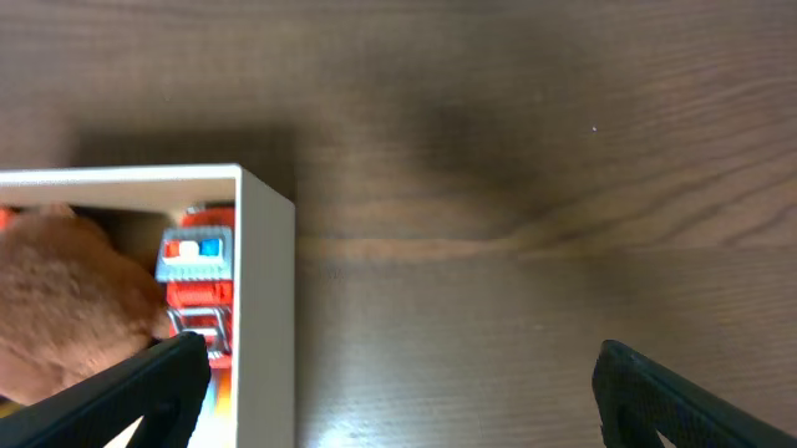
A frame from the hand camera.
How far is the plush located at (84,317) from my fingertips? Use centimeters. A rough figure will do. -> approx. 19 centimeters
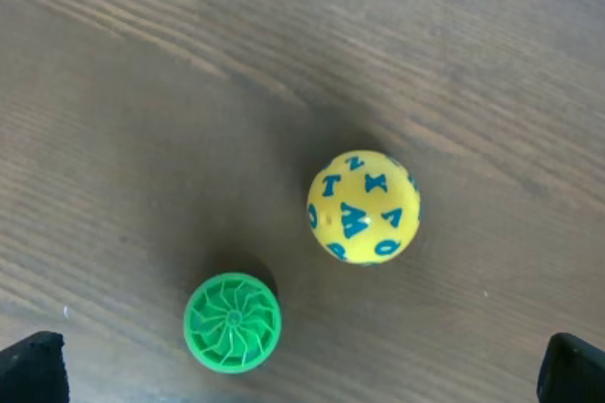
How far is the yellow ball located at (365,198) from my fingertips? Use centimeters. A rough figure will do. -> approx. 17 centimeters
